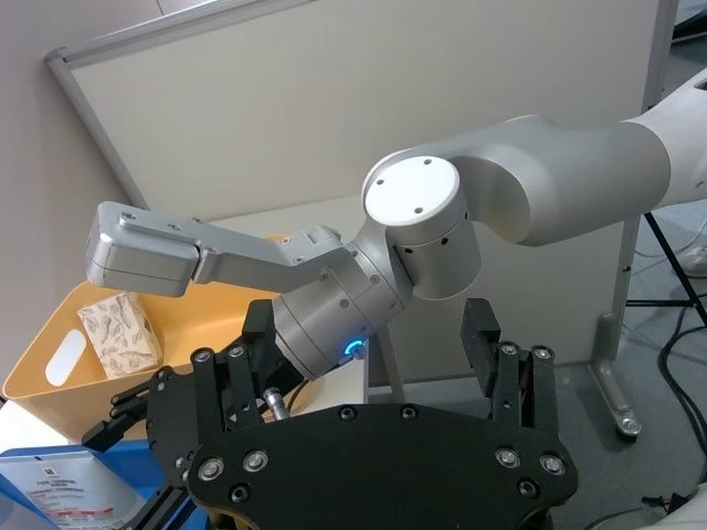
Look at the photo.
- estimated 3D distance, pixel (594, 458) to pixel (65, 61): 54.0 inches
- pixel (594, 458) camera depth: 40.6 inches
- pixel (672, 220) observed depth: 65.1 inches
